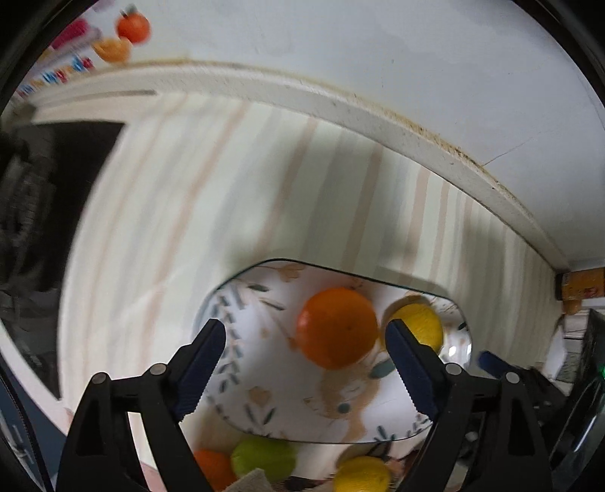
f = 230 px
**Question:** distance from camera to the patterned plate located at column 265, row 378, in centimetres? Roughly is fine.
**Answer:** The depth is 19 cm.

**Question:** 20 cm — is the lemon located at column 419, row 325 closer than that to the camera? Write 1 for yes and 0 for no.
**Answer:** 1

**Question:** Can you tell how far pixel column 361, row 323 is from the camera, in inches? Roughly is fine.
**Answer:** 6 in from the camera.

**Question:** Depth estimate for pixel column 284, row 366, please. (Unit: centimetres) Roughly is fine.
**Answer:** Close to 19 cm.

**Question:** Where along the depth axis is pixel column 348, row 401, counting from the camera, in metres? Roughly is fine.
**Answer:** Maybe 0.19 m.

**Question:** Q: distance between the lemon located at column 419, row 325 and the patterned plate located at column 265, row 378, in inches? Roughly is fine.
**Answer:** It comes to 5 in.

